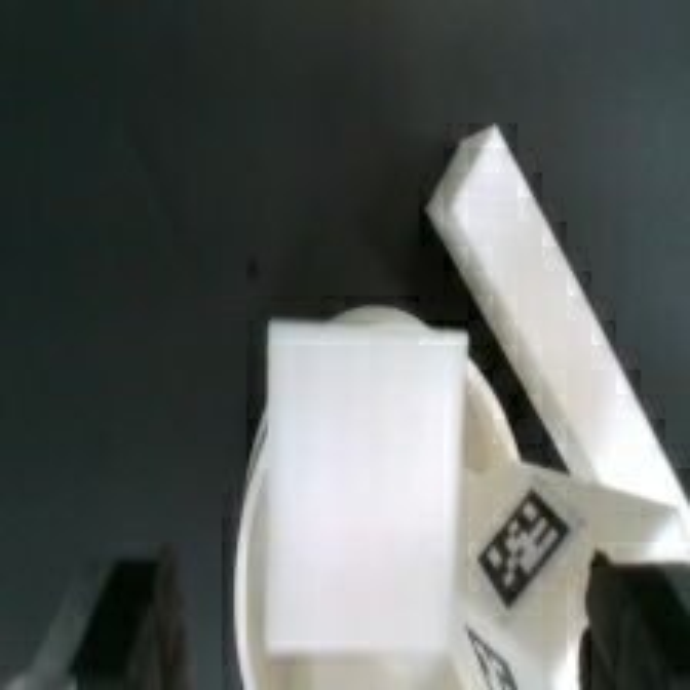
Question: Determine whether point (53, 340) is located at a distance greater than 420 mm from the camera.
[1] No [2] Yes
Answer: [1]

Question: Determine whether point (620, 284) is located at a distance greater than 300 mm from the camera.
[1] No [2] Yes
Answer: [1]

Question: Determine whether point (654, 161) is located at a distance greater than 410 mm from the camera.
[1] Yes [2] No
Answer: [2]

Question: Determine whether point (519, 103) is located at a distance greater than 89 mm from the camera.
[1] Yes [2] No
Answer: [1]

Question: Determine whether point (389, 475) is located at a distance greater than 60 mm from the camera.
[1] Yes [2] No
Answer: [1]

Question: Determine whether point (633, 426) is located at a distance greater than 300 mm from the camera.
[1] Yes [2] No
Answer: [2]

